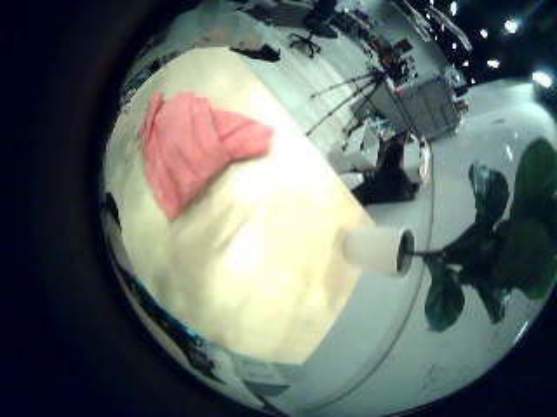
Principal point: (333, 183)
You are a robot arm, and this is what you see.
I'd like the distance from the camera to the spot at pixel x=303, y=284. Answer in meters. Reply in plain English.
About 0.340 meters.
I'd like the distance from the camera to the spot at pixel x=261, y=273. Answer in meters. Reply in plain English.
About 0.277 meters.
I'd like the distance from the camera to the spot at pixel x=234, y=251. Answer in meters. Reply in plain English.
About 0.249 meters.
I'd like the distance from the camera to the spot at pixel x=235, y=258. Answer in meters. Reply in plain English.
About 0.246 meters.
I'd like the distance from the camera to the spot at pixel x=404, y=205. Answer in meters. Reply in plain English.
About 1.192 meters.
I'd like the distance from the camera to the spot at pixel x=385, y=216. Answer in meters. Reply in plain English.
About 1.252 meters.
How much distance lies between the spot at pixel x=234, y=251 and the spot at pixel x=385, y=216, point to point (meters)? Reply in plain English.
approx 1.274 meters
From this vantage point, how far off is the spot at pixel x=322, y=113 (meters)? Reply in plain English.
Somewhere near 1.570 meters.
